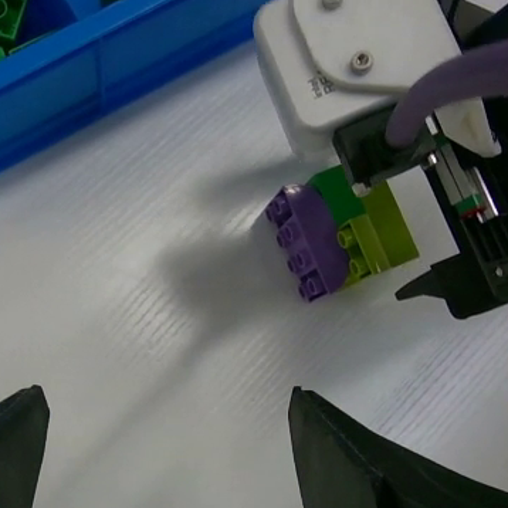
### Across the image, toward the purple lego at (297,212), which way does the blue tray at (108,56) need to go? Left or right?
1: right 2: left
1

### As seen in the frame, should the blue tray at (108,56) be carried up or down to reach the purple lego at (297,212)?
1: down 2: up
1

